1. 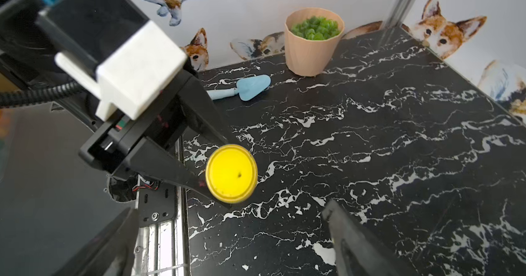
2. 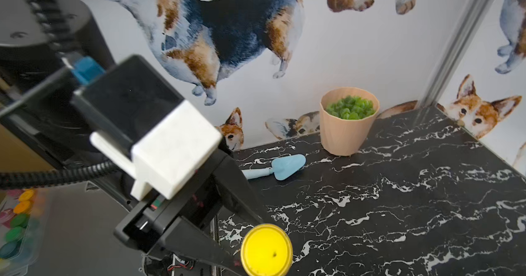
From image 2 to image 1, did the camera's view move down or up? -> down
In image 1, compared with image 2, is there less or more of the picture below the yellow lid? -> more
